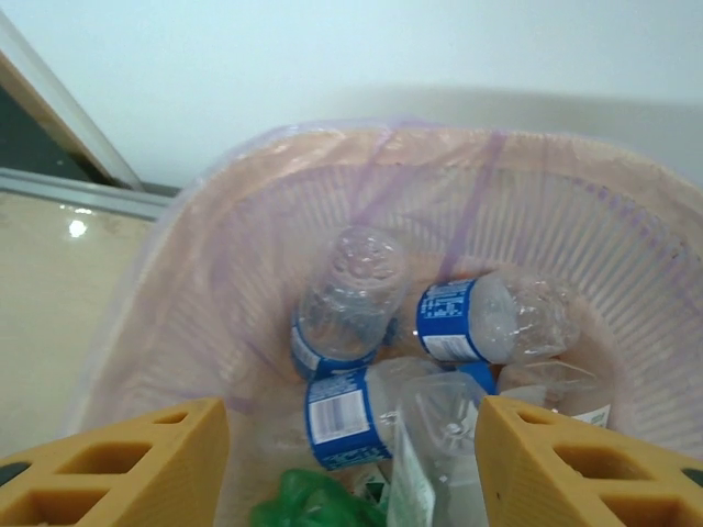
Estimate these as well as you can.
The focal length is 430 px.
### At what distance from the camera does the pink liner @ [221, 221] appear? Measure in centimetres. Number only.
22.9

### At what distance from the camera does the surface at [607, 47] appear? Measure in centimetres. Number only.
33.1

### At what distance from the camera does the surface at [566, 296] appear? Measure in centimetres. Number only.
27.1

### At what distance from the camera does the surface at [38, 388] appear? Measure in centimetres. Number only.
51.3

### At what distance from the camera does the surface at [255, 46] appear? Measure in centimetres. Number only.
43.8

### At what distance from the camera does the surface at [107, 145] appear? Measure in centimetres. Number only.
70.0

